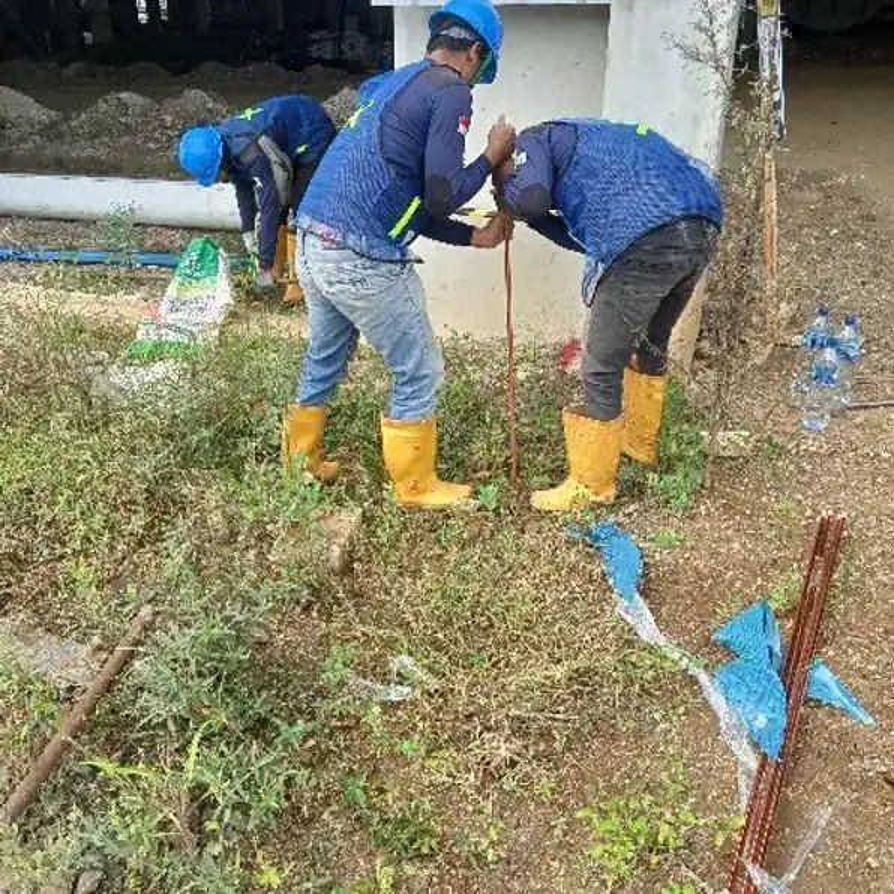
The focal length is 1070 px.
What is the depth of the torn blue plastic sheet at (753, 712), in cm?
308.6
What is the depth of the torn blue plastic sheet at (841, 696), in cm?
316.0
